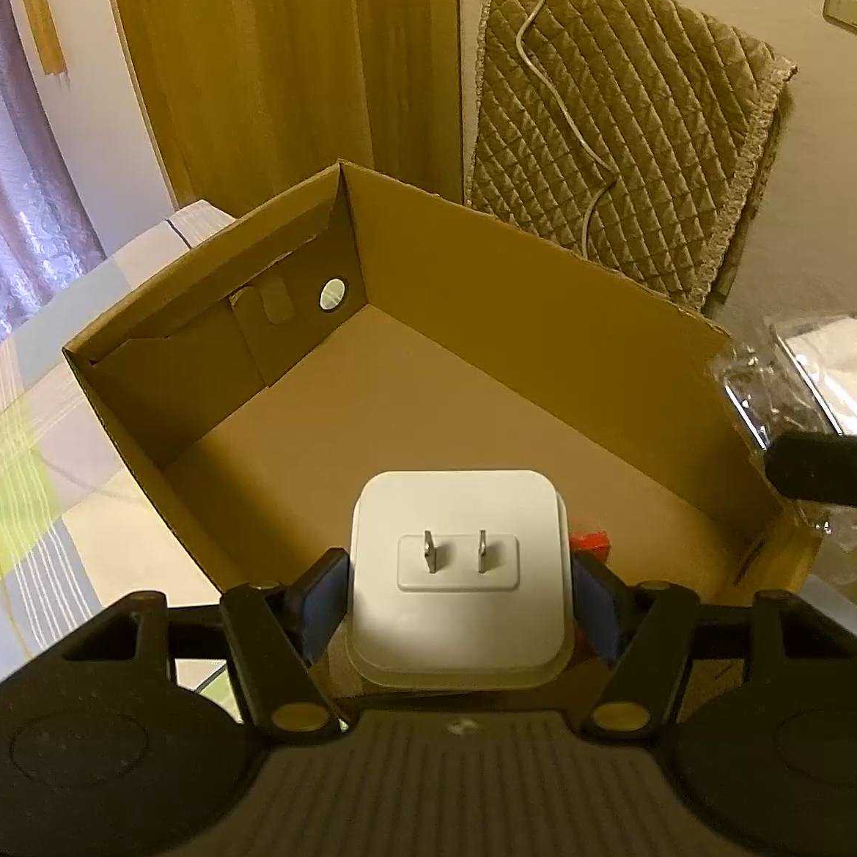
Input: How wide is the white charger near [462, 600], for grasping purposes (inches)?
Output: 2.1
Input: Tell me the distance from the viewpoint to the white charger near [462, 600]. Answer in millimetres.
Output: 128
